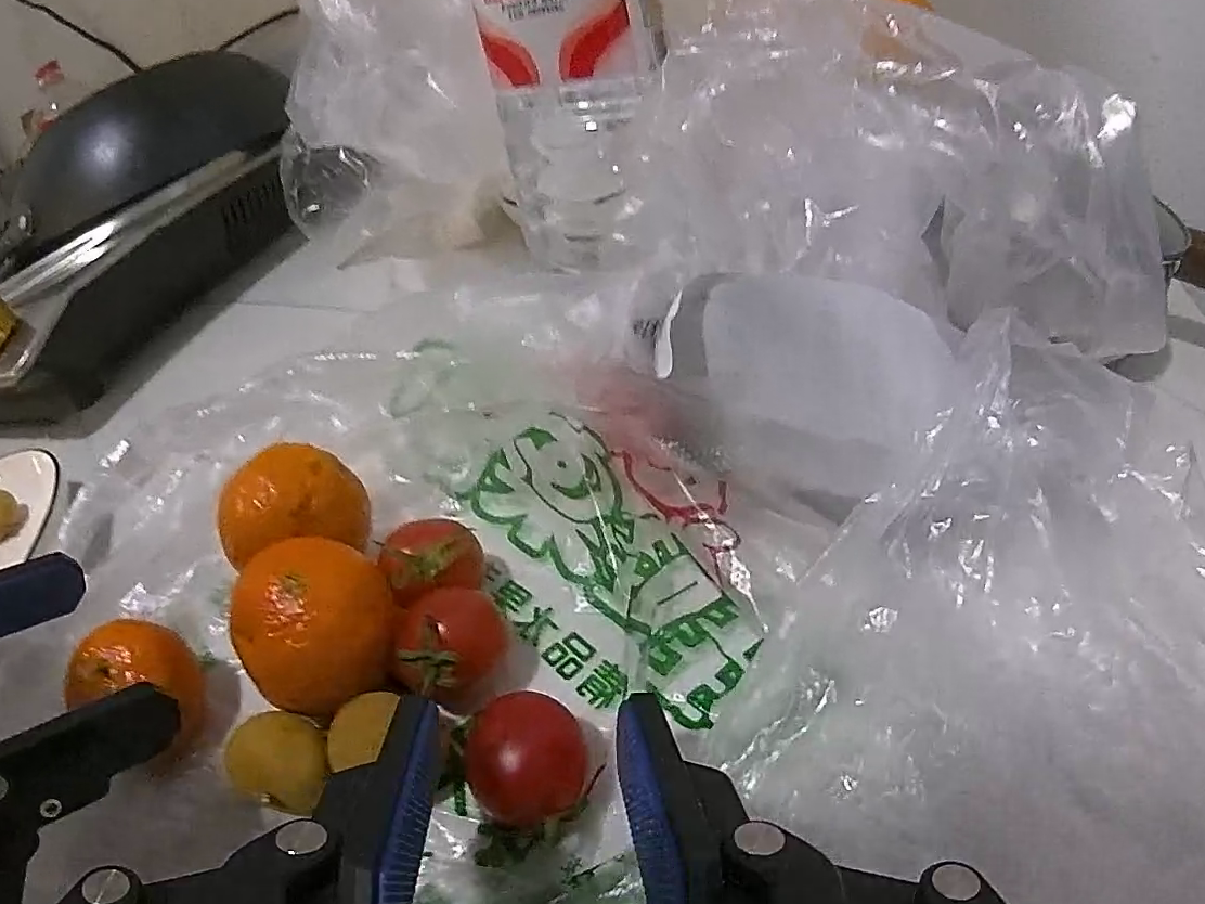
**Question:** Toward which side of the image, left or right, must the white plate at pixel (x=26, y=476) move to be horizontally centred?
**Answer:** right

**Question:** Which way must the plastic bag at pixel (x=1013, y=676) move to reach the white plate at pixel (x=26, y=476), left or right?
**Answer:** left

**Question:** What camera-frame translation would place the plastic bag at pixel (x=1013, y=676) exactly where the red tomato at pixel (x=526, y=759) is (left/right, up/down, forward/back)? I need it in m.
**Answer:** left: 0.089 metres, down: 0.017 metres, forward: 0.028 metres

